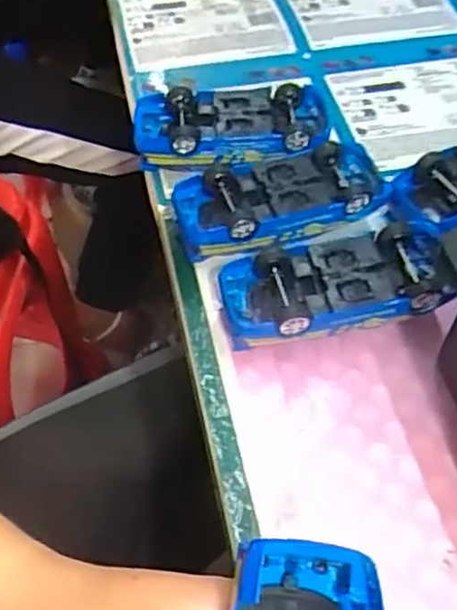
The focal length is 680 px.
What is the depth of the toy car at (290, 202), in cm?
43.8
